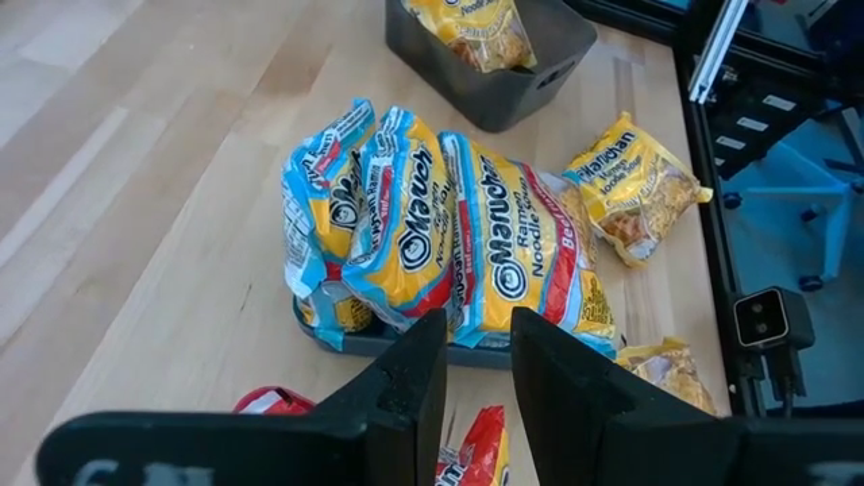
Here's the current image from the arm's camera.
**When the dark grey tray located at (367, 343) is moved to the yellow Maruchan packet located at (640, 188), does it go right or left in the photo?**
Right

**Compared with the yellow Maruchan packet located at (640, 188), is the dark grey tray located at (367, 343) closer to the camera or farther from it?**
Closer

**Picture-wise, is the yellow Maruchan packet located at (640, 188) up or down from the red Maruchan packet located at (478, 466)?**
Up

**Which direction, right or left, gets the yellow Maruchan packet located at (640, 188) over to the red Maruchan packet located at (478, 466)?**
Left

